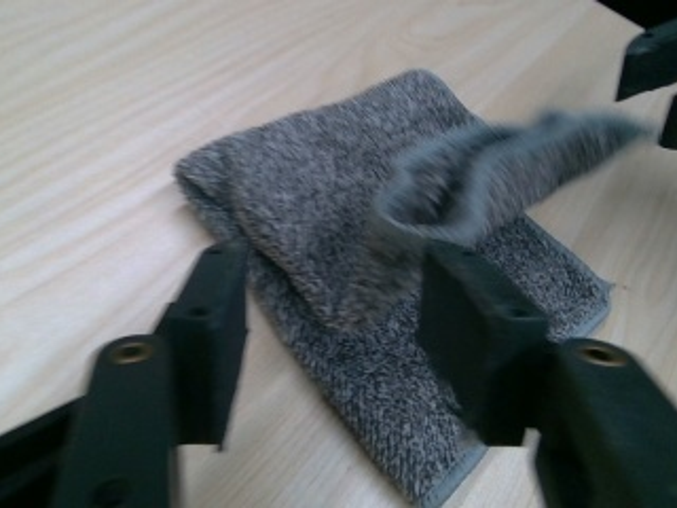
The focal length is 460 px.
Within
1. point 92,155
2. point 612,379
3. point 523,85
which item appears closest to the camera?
point 612,379

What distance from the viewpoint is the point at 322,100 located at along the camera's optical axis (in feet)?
0.81

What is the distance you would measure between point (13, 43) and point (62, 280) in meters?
0.13

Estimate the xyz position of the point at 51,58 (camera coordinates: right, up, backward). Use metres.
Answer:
(-0.136, 0.093, -0.206)

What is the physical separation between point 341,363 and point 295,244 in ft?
0.15

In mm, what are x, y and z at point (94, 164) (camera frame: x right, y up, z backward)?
(-102, 38, -183)

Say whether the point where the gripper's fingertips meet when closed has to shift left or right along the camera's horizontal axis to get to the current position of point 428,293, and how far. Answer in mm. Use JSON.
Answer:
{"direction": "right", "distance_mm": 20}

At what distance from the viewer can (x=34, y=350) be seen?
14.0cm

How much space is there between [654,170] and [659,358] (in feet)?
0.46

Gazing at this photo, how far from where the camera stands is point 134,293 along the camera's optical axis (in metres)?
0.16

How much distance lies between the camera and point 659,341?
8.89 inches

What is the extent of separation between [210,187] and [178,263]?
3.2 centimetres

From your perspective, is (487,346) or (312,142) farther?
(312,142)

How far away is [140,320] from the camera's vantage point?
15.6 centimetres

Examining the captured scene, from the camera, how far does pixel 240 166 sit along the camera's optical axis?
0.565 feet

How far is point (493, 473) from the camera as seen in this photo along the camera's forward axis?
16.7 cm

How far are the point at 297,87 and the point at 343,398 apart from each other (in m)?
0.17

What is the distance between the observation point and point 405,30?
12.14 inches

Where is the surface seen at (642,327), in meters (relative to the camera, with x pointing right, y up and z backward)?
(0.141, -0.034, -0.227)

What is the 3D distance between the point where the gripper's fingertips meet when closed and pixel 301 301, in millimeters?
56

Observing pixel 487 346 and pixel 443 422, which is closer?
pixel 487 346

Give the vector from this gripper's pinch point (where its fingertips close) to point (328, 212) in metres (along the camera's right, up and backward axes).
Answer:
(-0.003, 0.023, -0.059)

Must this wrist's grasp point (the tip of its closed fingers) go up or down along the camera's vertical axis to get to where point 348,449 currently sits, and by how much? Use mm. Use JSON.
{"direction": "down", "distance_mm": 59}

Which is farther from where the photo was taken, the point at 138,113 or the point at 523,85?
the point at 523,85

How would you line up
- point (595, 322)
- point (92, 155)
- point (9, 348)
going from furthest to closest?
point (595, 322), point (92, 155), point (9, 348)

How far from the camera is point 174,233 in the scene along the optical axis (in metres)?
0.18

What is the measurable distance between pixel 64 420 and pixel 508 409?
0.07 meters
